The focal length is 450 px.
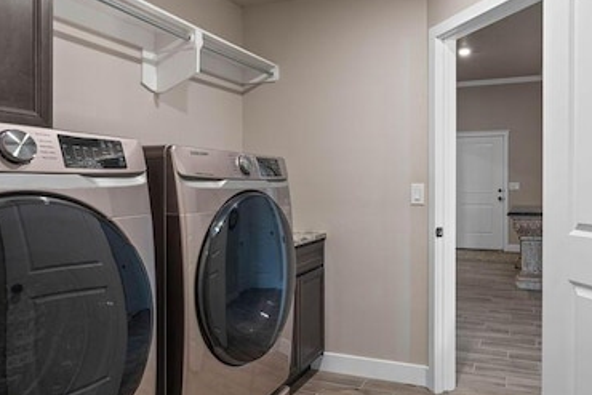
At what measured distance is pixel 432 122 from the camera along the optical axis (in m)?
2.54

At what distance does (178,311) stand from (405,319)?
68.9 inches

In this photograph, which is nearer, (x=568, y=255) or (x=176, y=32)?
(x=568, y=255)

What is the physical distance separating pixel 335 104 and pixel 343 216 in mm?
741

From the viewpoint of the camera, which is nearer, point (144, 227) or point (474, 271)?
point (144, 227)

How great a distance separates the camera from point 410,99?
8.86 ft

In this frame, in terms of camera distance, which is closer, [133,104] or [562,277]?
[562,277]

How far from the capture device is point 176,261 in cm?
141

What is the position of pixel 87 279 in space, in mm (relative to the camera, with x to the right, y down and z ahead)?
(-457, 182, 1083)

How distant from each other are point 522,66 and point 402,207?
4.42 m

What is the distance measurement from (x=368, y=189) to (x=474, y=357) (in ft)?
4.78

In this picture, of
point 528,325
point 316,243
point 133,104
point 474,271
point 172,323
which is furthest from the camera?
point 474,271

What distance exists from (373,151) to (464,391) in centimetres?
156

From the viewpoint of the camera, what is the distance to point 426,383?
268 cm

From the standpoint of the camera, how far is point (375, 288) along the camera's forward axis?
2.87 meters

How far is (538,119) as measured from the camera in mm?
6627

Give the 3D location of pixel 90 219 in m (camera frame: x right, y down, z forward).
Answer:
(-0.46, 0.05, 1.11)

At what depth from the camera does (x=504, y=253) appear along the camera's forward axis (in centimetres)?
689

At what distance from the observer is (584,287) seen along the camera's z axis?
5.01ft

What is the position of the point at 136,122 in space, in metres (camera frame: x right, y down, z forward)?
(-0.79, -0.38, 2.41)

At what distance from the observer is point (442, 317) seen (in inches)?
102

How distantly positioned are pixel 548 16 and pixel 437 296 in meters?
1.59

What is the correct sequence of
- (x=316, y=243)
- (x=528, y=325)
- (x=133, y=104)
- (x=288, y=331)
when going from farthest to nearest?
(x=528, y=325), (x=316, y=243), (x=133, y=104), (x=288, y=331)
